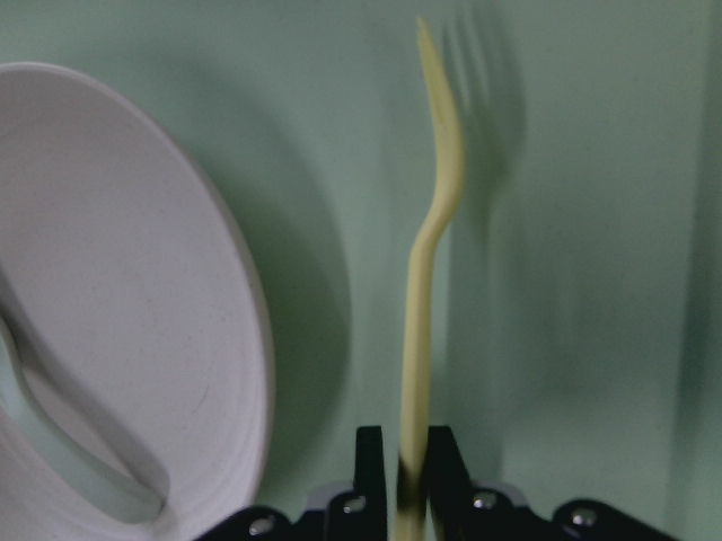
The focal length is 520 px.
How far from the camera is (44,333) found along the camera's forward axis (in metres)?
0.22

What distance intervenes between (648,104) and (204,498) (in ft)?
0.62

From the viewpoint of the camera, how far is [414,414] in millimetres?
150

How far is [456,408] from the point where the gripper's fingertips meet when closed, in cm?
2.3

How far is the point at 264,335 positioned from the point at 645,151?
11.5 centimetres

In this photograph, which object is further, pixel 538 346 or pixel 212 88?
pixel 212 88

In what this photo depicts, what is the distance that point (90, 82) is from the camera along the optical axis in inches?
6.39

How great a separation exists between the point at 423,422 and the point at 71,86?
0.15 m

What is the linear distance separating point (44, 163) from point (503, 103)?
0.572 ft

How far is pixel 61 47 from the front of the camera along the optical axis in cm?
20.3

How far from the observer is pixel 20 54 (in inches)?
8.33

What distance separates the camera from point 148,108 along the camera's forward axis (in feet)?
0.63

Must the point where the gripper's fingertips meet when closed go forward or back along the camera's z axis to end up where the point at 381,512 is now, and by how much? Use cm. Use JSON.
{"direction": "back", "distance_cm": 4.9}

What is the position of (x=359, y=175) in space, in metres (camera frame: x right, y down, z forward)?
(-0.001, -0.031, 0.165)

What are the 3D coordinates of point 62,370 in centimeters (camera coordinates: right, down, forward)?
(-12.7, 4.2, 22.1)

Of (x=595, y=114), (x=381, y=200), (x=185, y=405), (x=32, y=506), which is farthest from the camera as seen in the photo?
(x=32, y=506)

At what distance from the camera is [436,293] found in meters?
0.16

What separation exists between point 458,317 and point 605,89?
0.07 m

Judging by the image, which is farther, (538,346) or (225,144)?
(225,144)

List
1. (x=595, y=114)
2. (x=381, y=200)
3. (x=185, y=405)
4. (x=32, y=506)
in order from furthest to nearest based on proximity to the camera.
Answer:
(x=32, y=506) > (x=185, y=405) > (x=381, y=200) > (x=595, y=114)

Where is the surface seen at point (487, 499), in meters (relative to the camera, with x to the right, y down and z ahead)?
(0.027, 0.049, 0.113)

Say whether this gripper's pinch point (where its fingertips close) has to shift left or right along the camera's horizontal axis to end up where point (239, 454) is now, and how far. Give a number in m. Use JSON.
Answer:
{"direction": "left", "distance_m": 0.055}

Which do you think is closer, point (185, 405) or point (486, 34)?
point (486, 34)

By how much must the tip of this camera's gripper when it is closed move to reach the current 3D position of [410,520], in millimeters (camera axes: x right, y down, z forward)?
(1, 11, -17)

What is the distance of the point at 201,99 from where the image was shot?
0.599 feet

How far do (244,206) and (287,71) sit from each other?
0.05 m

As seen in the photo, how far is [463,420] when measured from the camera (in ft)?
0.53
